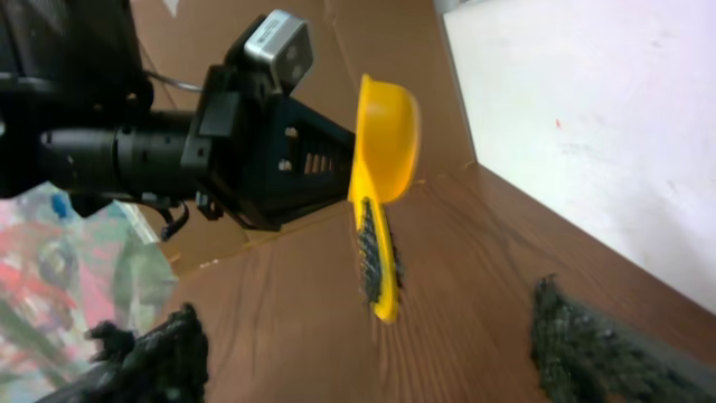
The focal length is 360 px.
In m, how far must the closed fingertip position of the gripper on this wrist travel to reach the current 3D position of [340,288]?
0.549

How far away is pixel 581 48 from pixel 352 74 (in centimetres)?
47.5

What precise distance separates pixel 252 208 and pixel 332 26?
0.674 meters

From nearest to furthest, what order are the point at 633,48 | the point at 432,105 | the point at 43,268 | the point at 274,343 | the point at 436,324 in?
the point at 633,48
the point at 436,324
the point at 274,343
the point at 432,105
the point at 43,268

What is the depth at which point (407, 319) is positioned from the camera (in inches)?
20.16

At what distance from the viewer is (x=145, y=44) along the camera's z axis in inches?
29.17

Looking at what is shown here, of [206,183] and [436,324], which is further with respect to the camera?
[436,324]

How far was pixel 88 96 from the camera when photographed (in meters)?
0.189

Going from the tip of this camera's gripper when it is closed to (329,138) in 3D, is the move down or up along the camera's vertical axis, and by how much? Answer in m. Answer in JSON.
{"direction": "up", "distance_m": 0.070}

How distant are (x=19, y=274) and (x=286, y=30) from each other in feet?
3.529

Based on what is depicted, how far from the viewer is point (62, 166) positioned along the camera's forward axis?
200mm

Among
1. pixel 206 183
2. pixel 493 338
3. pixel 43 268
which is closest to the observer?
pixel 206 183

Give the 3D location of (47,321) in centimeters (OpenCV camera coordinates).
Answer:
(-80.9, 32.2, 94.7)

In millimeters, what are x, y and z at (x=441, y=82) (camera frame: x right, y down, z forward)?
(196, -265, 820)

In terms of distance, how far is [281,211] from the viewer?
0.683 feet

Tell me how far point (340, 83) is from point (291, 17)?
1.934 ft

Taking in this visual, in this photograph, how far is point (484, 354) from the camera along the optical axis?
1.381ft

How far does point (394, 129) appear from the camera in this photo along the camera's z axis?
0.521ft

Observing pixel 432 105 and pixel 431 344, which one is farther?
pixel 432 105

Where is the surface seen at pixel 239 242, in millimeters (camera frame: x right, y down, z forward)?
(-287, 108, 910)

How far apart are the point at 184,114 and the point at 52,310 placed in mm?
1058

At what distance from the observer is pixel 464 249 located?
0.608 metres

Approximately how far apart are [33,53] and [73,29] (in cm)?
2.2

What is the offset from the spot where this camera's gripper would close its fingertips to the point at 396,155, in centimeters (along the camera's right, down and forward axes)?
(1.9, -5.4, 6.5)

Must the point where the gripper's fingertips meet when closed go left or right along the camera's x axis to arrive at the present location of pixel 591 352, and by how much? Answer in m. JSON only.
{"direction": "right", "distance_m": 0.046}

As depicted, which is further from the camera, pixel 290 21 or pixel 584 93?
pixel 584 93

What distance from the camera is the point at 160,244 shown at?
904 millimetres
